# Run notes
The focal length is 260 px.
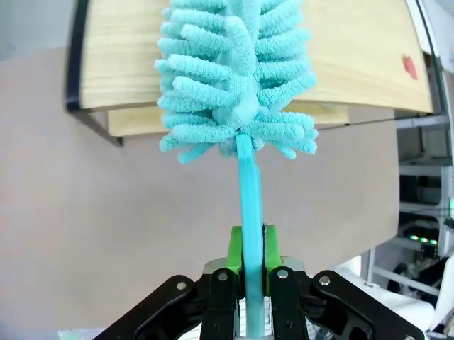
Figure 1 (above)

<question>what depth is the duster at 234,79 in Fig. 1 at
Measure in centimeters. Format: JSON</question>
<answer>{"result_cm": 11.4}</answer>
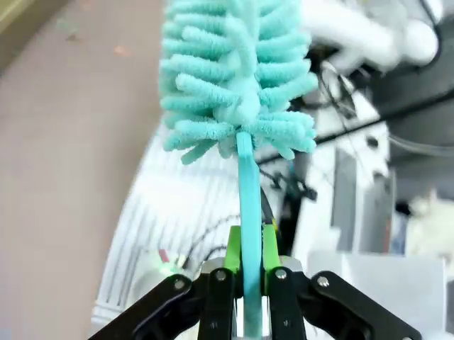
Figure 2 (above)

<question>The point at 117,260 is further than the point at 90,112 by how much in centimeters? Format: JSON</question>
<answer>{"result_cm": 10.4}</answer>
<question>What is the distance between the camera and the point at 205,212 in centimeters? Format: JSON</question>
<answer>{"result_cm": 72.5}</answer>
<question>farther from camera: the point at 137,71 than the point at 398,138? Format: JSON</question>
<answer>{"result": false}</answer>
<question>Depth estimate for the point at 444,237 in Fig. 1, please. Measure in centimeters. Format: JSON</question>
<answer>{"result_cm": 122.7}</answer>
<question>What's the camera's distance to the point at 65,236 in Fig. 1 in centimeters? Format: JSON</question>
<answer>{"result_cm": 42.7}</answer>
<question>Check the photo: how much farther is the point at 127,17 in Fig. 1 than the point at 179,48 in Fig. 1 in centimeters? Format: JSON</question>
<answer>{"result_cm": 2.2}</answer>
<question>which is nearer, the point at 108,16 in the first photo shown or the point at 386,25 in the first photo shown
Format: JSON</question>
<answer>{"result": "point at 108,16 in the first photo shown"}</answer>
